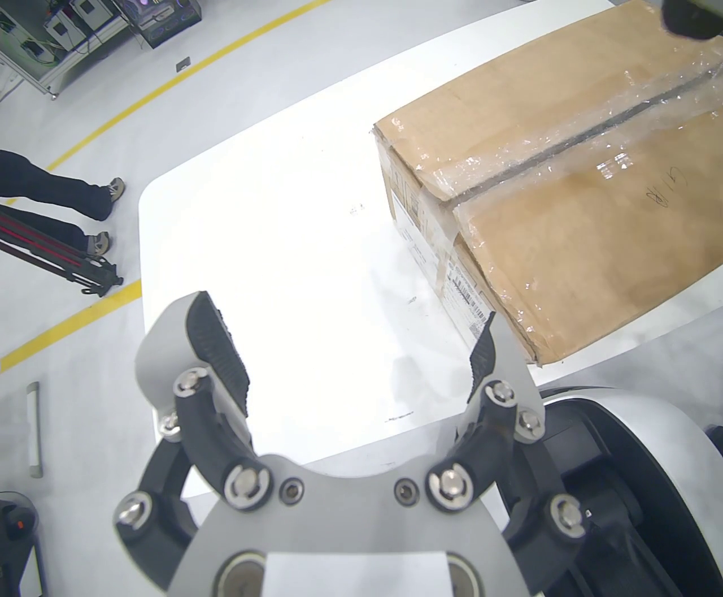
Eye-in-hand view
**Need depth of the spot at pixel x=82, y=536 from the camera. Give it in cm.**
101.7

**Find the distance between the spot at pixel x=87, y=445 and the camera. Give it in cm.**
112.7

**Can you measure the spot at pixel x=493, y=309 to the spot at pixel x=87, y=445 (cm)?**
173.8

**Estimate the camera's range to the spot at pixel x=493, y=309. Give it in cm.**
18.8

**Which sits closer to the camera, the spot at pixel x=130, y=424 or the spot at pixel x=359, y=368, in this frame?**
spot at pixel x=359, y=368

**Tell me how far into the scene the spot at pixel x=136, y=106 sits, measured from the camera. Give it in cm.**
166.2

